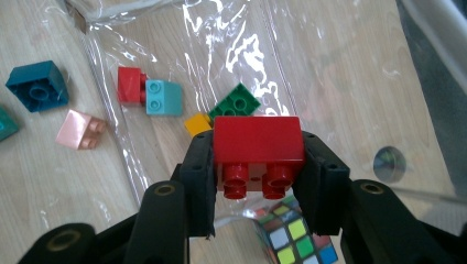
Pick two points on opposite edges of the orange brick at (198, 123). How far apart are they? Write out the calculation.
True size: about 2.4 cm
Edges: (186, 130), (209, 118)
Apparent size = sqrt((209 - 186)^2 + (130 - 118)^2) = 26 px
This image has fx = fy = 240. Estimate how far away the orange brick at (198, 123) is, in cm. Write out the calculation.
Distance = focal length * true size / apparent size = 240 * 2.4 / 26 = 22.2 cm
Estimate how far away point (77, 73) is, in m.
0.233
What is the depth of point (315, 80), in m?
0.288
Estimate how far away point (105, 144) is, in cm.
23.6
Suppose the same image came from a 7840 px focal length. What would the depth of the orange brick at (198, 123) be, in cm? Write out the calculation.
Distance = focal length * true size / apparent size = 7840 * 2.4 / 26 = 723.7 cm
